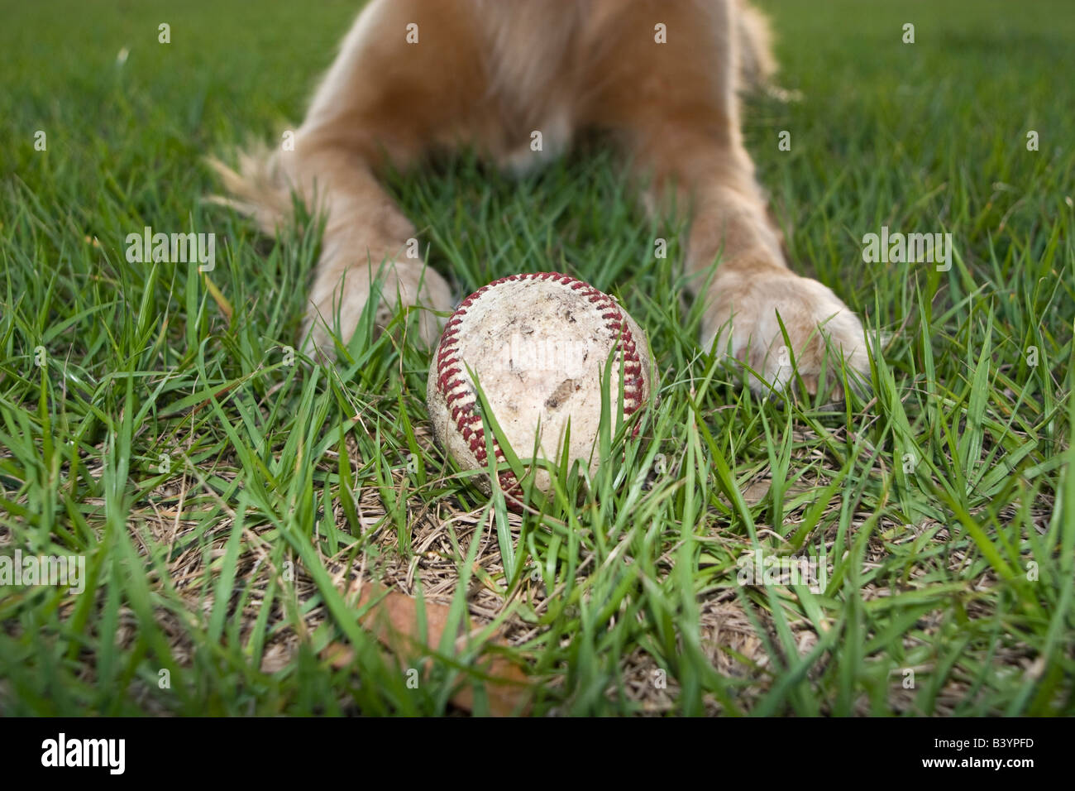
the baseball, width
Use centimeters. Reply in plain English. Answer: Something like 7.3 cm.
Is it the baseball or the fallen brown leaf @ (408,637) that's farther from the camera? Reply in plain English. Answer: The baseball, by depth.
